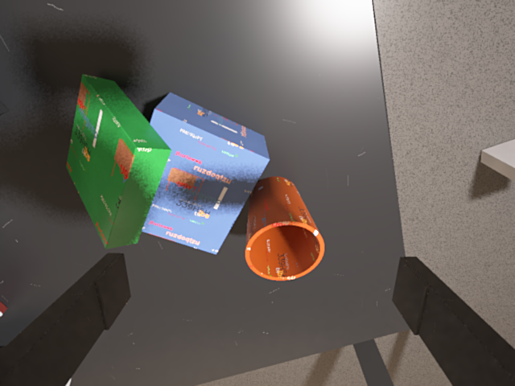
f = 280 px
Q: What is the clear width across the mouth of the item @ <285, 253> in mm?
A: ~50 mm.
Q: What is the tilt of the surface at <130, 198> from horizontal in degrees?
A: ~39°.
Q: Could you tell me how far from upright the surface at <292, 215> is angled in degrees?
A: ~4°.
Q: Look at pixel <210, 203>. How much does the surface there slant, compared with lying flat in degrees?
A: ~0°.
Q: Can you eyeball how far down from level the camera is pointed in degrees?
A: ~58°.
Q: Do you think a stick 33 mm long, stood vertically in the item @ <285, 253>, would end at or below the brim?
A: Yes.
